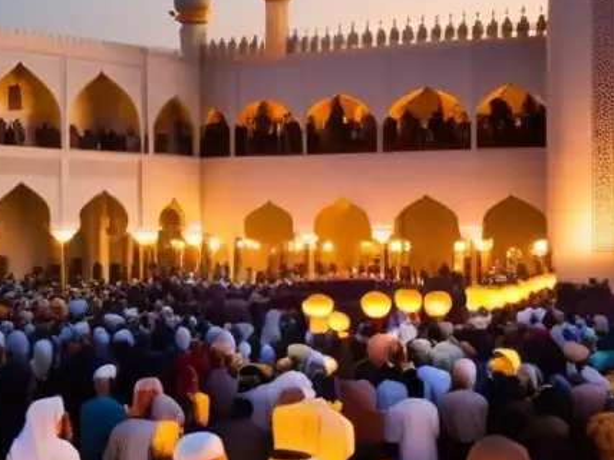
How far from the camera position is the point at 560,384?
7.01 m

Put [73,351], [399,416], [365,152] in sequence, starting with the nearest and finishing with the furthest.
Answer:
[399,416] < [73,351] < [365,152]

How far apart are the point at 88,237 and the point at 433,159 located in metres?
8.26

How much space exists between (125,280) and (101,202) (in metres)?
3.60

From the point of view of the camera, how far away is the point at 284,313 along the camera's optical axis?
14551mm

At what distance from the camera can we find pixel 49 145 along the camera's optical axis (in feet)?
79.5

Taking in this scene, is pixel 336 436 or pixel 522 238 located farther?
pixel 522 238

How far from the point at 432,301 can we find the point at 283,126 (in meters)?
14.0

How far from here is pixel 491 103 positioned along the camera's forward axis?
24.9 meters

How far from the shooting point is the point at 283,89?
25983 mm

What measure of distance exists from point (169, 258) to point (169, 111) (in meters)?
3.57

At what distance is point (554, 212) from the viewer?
21851 mm

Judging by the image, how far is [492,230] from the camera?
26104mm

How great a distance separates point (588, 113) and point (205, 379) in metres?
14.6

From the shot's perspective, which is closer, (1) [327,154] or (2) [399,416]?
(2) [399,416]

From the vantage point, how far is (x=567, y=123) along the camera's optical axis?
21.7 metres

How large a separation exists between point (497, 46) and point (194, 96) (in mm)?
6863

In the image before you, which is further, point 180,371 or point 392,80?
point 392,80

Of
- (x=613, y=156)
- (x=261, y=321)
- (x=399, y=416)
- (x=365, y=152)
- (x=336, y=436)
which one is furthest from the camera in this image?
(x=365, y=152)

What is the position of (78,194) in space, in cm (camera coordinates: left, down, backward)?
(453, -71, -2444)

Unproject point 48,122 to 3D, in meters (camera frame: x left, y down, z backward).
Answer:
(5.35, -2.22, -25.51)

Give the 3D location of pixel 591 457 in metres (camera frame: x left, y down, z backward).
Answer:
(-1.51, 1.21, -6.61)

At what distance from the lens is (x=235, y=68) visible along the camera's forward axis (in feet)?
87.0
